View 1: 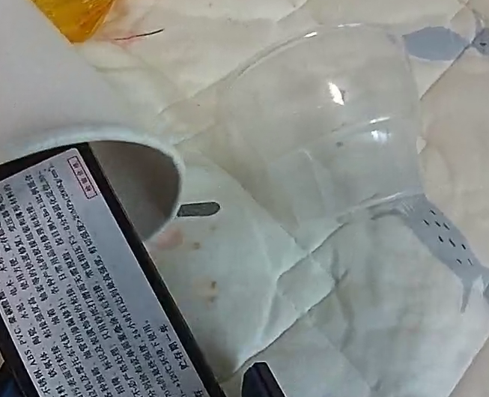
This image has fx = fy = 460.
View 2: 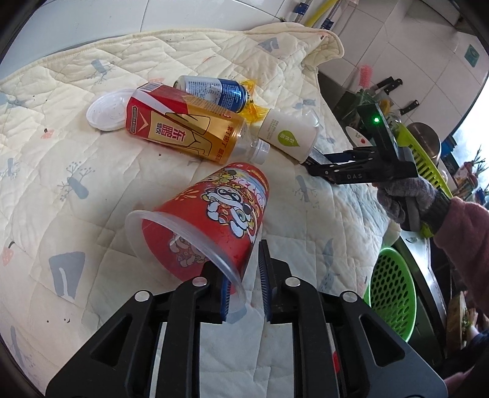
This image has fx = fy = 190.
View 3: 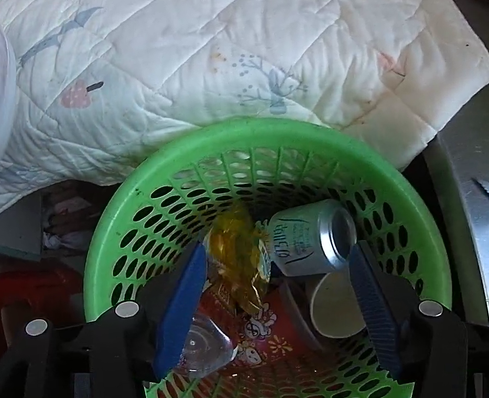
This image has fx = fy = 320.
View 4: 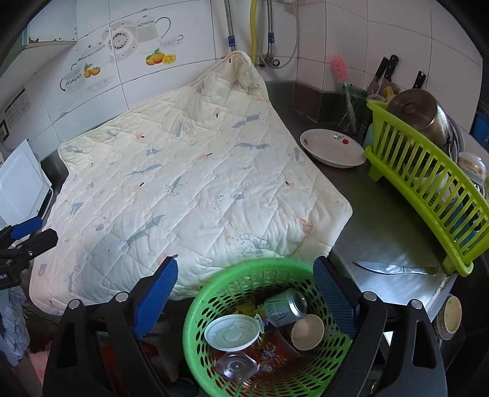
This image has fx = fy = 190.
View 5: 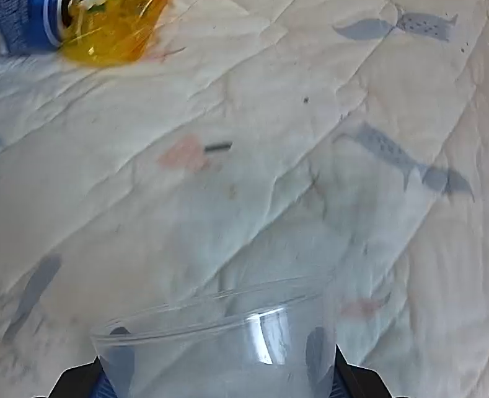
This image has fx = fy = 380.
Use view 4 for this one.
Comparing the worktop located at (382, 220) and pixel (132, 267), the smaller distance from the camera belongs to pixel (132, 267).
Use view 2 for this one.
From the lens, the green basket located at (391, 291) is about 37.0 cm away.
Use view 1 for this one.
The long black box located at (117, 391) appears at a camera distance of 9.0 cm.
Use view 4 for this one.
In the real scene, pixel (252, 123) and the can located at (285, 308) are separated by 47.3 cm, point to point.
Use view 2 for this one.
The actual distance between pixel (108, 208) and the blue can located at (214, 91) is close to 21.1 cm.
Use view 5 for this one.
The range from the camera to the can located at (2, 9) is 18.7 cm.
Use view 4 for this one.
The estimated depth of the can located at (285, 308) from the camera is 28.8 cm.
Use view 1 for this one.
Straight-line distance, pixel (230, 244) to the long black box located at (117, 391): 6.6 cm.
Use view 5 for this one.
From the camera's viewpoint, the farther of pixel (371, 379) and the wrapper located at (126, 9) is the wrapper located at (126, 9).
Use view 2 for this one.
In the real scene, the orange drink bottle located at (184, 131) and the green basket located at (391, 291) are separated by 61.9 cm, point to point.
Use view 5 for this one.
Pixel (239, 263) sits 16.9 cm from the camera.
